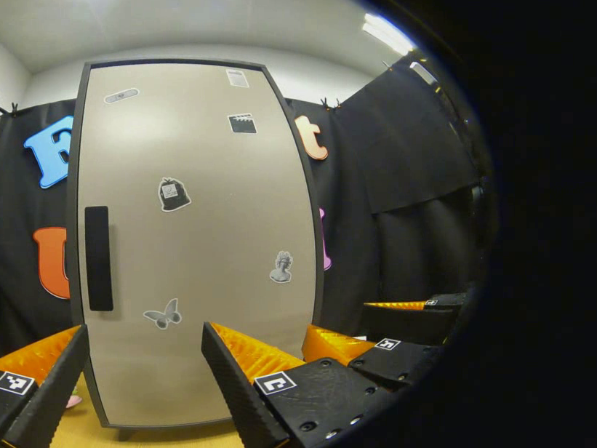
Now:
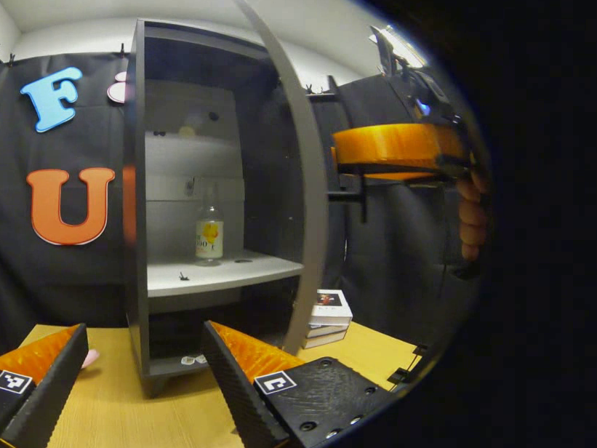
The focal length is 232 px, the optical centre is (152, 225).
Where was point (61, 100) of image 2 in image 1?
[61, 154]
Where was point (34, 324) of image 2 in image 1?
hidden
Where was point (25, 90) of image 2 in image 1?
[27, 143]
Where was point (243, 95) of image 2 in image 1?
hidden
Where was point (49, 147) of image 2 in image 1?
[52, 204]
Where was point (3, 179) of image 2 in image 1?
[11, 234]
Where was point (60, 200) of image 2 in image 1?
[63, 257]
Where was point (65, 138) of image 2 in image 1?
[65, 194]
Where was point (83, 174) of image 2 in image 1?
hidden
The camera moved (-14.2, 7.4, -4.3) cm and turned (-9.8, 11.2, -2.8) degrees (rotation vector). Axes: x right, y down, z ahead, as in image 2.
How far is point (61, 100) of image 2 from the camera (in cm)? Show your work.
Same point in image 1: (61, 154)
Lens distortion: too large to triangulate
Depth ≈ 74.8 cm
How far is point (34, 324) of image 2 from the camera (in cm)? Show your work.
Same point in image 1: hidden, so can't triangulate
Depth ≈ 74.9 cm
